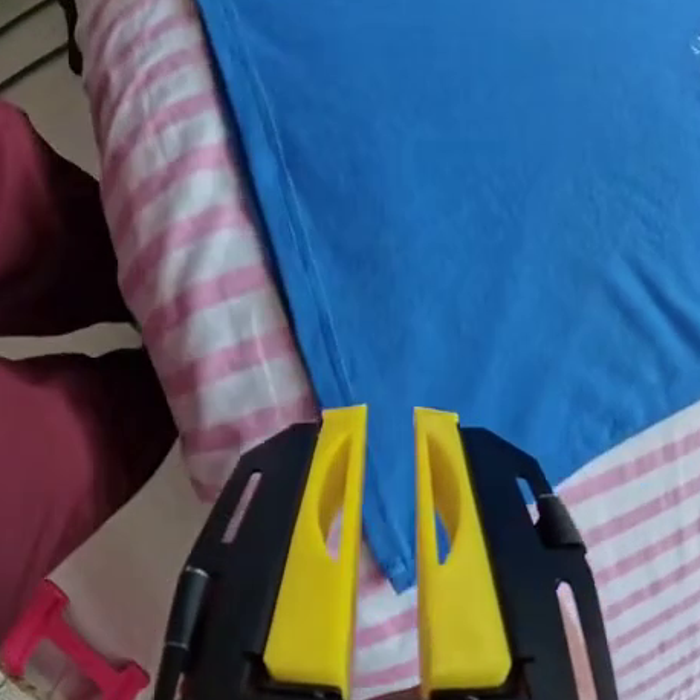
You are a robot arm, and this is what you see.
<question>How much distance separates the camera from the surface at x=372, y=683?</question>
<answer>The surface at x=372, y=683 is at a depth of 204 mm.</answer>
<question>How far from the surface at x=419, y=332 is the surface at x=500, y=459?</question>
<answer>The surface at x=419, y=332 lies at a distance from the surface at x=500, y=459 of about 114 mm.</answer>
<question>From this vantage point, how far off is the surface at x=330, y=95?</question>
<answer>The surface at x=330, y=95 has a depth from the camera of 197 mm.</answer>
